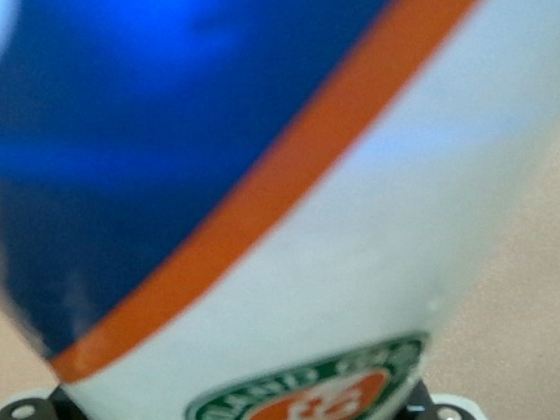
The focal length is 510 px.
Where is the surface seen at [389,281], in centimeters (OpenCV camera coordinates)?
(1.6, 1.0, 7.3)

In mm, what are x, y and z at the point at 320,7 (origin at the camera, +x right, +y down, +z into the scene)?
(7, -37, 89)

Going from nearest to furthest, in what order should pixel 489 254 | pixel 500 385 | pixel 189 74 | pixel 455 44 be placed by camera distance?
pixel 455 44 → pixel 189 74 → pixel 500 385 → pixel 489 254

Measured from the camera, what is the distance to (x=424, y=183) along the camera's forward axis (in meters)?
0.07

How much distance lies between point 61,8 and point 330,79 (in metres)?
0.03

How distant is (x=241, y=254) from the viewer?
66 mm

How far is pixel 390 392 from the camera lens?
0.403 feet

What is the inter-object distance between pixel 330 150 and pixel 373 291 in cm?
2.3

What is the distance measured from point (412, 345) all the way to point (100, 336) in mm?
78

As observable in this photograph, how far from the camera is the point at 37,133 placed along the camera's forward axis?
6.4cm

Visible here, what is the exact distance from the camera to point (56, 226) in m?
0.07

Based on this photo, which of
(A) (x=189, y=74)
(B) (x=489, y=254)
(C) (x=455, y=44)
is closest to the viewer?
(C) (x=455, y=44)

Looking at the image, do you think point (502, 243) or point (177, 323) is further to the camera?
point (502, 243)

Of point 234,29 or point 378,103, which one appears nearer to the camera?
point 378,103

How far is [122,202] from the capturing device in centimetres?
6.6

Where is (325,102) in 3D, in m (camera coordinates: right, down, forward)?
(0.006, -0.013, 0.061)

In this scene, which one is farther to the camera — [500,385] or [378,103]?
[500,385]

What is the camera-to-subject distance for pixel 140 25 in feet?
0.23

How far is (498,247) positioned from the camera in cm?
20.9

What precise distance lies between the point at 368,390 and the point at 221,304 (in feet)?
0.20

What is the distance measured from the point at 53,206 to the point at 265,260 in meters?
0.03

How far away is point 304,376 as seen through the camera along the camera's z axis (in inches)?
2.83

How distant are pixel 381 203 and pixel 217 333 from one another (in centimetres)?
2.8
